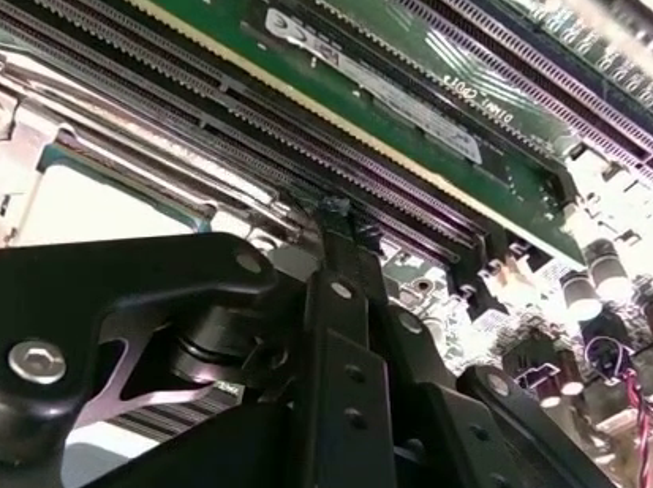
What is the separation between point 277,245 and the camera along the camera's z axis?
0.157 metres

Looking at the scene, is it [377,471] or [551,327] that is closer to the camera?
[377,471]

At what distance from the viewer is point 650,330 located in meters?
0.170

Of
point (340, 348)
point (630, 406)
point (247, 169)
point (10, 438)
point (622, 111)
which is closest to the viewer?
point (10, 438)

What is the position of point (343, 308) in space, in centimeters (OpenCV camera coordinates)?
(0.3, 1.1, 10.8)

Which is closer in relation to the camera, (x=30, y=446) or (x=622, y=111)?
(x=30, y=446)

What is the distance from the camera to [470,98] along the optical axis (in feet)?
0.444

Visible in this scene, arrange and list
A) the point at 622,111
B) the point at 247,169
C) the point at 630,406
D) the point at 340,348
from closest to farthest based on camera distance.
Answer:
the point at 340,348
the point at 622,111
the point at 247,169
the point at 630,406

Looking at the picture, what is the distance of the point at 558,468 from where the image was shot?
0.099 meters

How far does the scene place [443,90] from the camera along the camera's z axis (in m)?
0.134

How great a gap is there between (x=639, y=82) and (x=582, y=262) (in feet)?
0.132

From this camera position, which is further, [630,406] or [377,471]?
[630,406]

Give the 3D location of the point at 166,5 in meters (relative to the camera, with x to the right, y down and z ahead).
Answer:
(-0.024, -0.035, 0.093)

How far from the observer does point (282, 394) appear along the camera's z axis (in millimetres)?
94

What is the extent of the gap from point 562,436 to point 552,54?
0.069m

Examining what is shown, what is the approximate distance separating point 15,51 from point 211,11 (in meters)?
0.056

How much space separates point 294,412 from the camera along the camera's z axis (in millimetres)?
83

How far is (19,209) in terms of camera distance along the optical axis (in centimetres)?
14.9

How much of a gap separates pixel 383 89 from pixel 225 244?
4.0 cm

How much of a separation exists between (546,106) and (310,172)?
52 mm

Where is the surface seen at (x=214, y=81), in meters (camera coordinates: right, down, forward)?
(-0.023, -0.034, 0.131)

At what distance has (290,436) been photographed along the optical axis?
0.079 metres

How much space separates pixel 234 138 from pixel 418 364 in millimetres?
65
